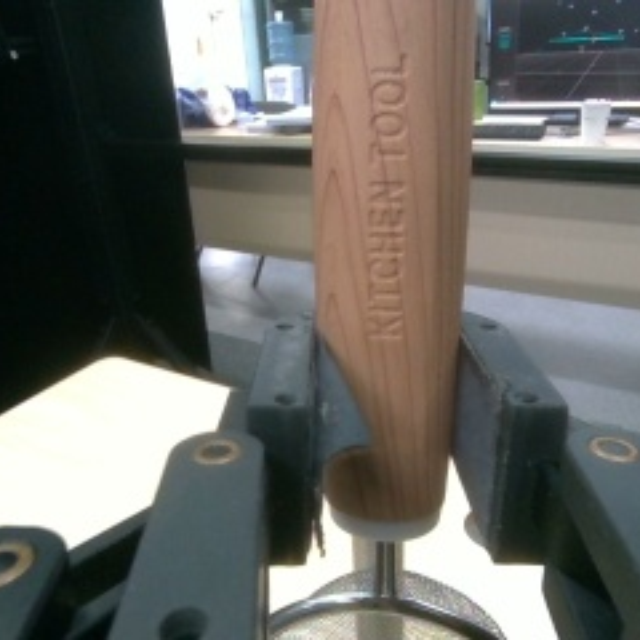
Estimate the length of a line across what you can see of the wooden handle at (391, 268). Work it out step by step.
True size ≈ 2.2 cm
Edge pixels: (319, 266), (463, 270)
Size in the image = √((463 − 319)² + (270 − 266)²) = 144 px
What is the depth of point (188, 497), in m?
0.063
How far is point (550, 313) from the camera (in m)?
2.092
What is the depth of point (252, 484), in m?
0.065
